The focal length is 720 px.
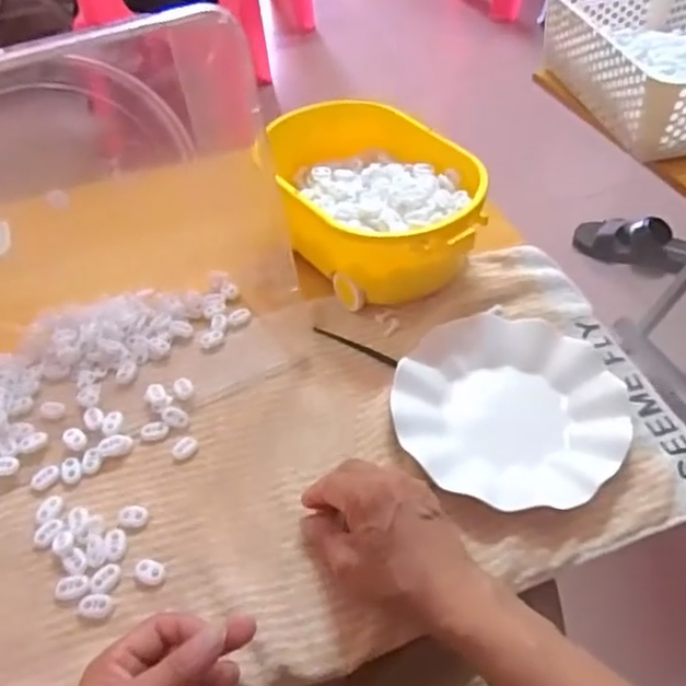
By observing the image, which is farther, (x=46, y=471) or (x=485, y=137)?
(x=485, y=137)

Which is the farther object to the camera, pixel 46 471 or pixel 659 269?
pixel 659 269

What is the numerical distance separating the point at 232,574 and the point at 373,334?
9.61 inches

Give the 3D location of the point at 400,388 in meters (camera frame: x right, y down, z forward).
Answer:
(0.048, 0.037, 0.591)

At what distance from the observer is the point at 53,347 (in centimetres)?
64.2

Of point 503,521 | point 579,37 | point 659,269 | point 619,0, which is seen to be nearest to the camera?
point 503,521

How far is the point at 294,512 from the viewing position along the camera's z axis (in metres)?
0.539

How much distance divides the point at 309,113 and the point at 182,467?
0.367 metres

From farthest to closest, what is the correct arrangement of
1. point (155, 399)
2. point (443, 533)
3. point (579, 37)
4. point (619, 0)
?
point (619, 0), point (579, 37), point (155, 399), point (443, 533)

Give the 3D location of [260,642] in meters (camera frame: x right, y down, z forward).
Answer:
(-0.053, 0.195, 0.479)

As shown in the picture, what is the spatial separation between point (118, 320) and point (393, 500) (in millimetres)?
334

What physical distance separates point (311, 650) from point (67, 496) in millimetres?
219

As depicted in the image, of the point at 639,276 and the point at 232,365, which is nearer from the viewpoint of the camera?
the point at 232,365

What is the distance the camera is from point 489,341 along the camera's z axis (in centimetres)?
61.2

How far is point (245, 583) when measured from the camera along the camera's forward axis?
1.661 feet

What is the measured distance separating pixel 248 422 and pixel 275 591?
145 millimetres

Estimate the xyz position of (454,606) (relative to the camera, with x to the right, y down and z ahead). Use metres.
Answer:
(0.066, 0.156, 0.431)

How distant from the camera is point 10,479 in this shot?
1.861 feet

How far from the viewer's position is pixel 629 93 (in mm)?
813

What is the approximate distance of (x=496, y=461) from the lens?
55.1 cm

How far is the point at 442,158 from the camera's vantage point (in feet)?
2.252

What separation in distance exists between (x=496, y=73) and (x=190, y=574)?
211.0 cm

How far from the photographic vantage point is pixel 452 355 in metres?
0.613
